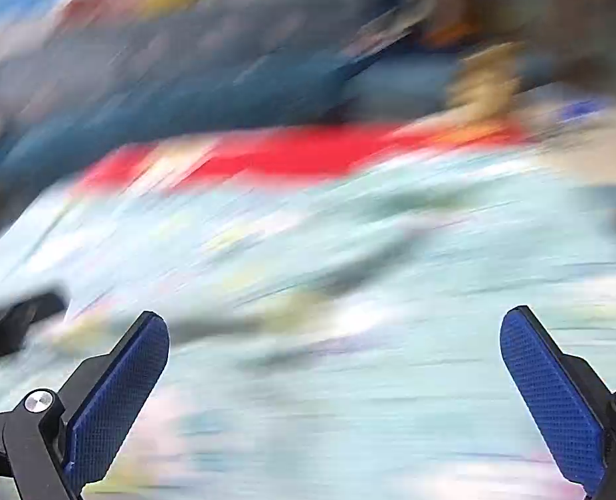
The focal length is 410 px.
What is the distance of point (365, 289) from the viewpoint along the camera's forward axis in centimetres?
32.4

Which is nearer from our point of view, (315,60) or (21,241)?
(21,241)

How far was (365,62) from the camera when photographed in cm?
195.3

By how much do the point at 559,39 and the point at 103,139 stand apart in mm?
2606

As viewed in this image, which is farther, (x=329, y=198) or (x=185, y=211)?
(x=185, y=211)

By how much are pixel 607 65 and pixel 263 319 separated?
251.4 centimetres

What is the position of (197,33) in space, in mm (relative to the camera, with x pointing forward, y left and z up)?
(2246, 717, 1338)

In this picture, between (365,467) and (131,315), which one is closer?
(365,467)

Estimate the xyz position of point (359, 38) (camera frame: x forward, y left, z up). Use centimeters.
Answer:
(257.2, -35.4, 146.9)

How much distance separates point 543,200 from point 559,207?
2.1 centimetres

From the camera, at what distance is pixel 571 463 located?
0.066m

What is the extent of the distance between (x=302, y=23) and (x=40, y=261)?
271.7 cm

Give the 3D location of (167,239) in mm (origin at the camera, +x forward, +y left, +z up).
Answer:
(421, 150, 9)

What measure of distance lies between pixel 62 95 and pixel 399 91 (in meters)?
1.849

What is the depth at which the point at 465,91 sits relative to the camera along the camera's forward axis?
0.967m

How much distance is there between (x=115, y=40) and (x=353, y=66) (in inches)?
56.88

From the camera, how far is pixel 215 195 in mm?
466

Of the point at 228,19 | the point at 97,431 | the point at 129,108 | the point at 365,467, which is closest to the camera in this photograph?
the point at 97,431

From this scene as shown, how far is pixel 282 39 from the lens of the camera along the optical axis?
2543mm

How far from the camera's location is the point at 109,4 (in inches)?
80.07

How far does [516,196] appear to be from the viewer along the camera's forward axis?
1.295ft

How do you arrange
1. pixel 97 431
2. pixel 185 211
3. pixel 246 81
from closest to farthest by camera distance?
pixel 97 431 → pixel 185 211 → pixel 246 81

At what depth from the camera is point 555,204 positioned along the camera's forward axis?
0.366m
